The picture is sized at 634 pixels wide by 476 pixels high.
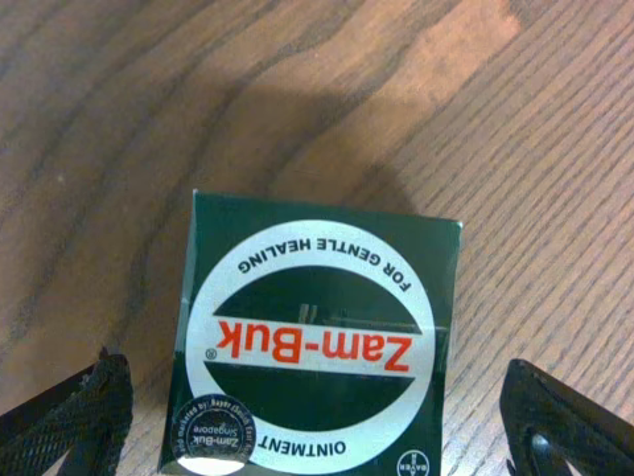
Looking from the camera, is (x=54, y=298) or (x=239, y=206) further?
(x=54, y=298)

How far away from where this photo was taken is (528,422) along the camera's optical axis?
85 millimetres

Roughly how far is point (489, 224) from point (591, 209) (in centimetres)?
3.4

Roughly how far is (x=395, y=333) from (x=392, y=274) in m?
0.013

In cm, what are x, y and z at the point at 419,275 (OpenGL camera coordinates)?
(2.2, -0.8, -9.3)

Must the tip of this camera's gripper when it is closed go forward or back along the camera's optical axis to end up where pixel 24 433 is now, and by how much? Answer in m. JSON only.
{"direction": "back", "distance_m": 0.033}

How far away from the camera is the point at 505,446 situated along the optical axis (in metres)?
0.122

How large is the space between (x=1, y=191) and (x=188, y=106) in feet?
0.179

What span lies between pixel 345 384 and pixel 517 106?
0.099m

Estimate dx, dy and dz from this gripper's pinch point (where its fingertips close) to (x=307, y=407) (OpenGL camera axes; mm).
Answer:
(-2, -1, 7)

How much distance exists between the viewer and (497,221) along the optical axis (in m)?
0.127

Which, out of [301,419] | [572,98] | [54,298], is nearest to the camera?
[301,419]

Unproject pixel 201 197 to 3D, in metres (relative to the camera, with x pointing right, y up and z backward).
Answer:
(-0.024, 0.008, -0.090)

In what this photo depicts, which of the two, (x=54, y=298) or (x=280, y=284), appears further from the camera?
(x=54, y=298)

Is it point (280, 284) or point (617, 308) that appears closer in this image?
point (280, 284)

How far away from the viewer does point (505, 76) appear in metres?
0.131

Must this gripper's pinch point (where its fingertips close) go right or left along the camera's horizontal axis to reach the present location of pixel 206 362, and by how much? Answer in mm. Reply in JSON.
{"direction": "left", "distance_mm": 22}

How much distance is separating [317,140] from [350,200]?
0.020m

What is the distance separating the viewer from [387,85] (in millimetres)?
127

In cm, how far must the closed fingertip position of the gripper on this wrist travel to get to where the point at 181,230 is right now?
5.6

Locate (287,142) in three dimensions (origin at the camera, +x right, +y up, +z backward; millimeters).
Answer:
(-8, 27, -122)

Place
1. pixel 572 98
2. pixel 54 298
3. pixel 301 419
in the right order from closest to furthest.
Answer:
pixel 301 419, pixel 54 298, pixel 572 98

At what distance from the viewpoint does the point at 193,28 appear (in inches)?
4.81

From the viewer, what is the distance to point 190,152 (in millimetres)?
119

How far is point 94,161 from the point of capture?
0.382 ft

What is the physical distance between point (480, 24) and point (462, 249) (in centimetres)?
7.0

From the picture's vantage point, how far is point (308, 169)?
122mm
